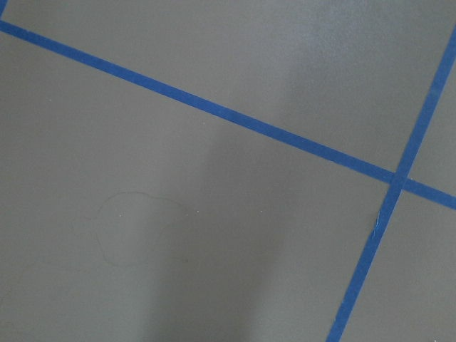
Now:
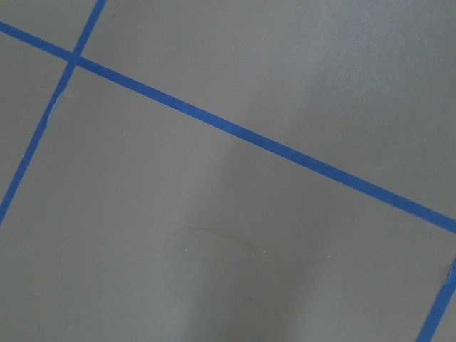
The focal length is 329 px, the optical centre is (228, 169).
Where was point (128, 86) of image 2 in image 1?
[52, 49]
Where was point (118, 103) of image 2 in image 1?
[42, 67]
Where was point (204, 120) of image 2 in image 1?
[132, 80]
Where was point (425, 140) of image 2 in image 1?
[351, 90]
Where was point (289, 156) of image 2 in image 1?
[220, 113]
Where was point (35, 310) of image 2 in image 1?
out of view
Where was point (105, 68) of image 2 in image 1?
[27, 30]
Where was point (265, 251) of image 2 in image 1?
[199, 211]
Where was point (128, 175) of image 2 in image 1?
[56, 142]
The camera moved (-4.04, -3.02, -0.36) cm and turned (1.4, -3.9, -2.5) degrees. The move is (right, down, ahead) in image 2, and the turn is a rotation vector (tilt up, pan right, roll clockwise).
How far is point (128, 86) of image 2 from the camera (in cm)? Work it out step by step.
Match in image 1: (52, 49)
Lens distortion: small
With the camera's turn undone = (52, 49) rotated by (-1.4, 3.9, 2.5) degrees = (86, 55)
Shift in x = 86 - 128 = -42 px
Pixels from centre = 86 - 228 = -142 px
Depth = (focal length * move right - pixels from centre * move ahead) / shift = (329 * (-4.04) - (-142) * (-0.36)) / (-42) = (-1329.16 - 51.12) / (-42) = -1380.28 / (-42) = 32.9 cm
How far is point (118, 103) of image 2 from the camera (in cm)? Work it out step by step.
Match in image 1: (42, 67)
Lens distortion: small
With the camera's turn undone = (42, 67) rotated by (-1.4, 3.9, 2.5) degrees = (76, 72)
Shift in x = 76 - 118 = -42 px
Pixels from centre = 76 - 228 = -152 px
Depth = (focal length * move right - pixels from centre * move ahead) / shift = (329 * (-4.04) - (-152) * (-0.36)) / (-42) = (-1329.16 - 54.72) / (-42) = -1383.88 / (-42) = 32.9 cm
